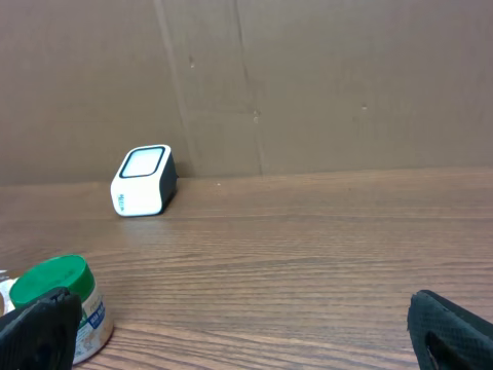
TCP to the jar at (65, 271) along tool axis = 17.6 centimeters
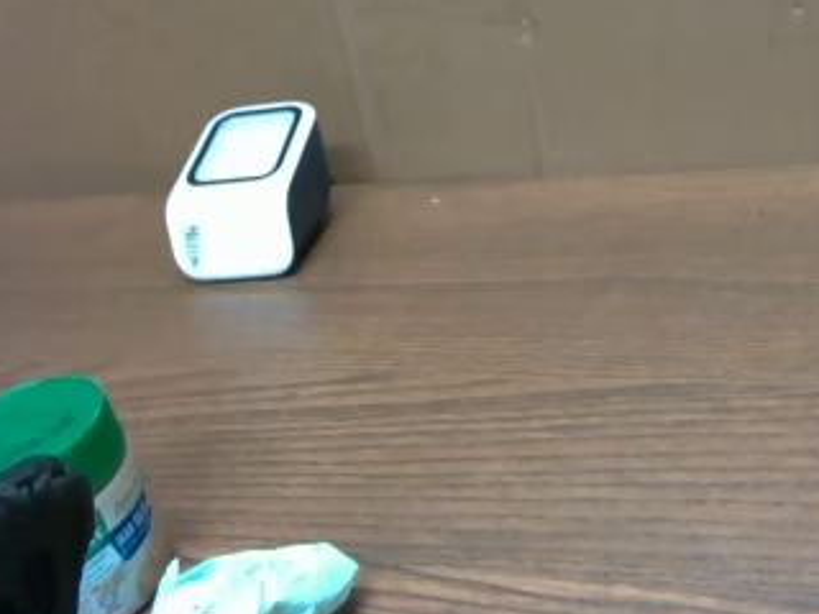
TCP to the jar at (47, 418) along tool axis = 17.6 centimeters
